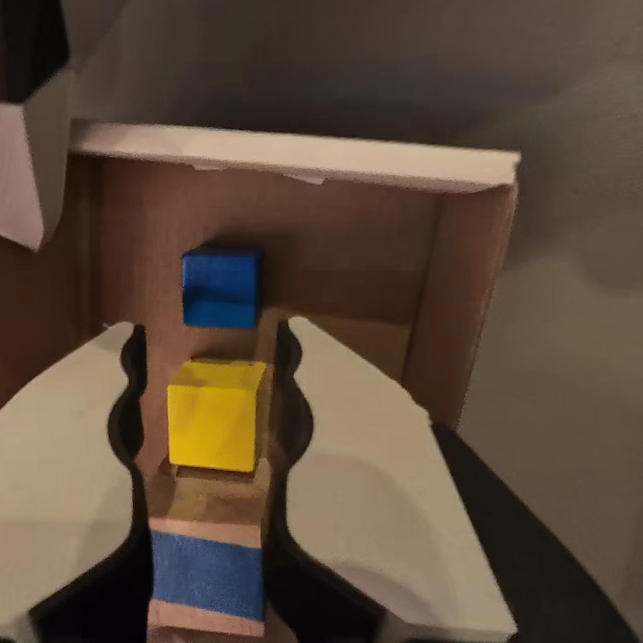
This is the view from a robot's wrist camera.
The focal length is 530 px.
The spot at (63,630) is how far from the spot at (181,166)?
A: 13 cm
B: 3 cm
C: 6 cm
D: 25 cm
A
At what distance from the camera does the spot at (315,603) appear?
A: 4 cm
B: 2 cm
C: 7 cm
C
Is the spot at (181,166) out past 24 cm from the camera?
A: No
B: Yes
A
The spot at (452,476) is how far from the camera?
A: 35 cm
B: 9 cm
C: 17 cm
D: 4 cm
B
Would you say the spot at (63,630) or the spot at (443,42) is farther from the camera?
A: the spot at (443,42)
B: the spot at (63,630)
A
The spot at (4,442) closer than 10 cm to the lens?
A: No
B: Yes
B
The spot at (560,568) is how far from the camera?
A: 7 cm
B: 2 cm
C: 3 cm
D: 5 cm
A
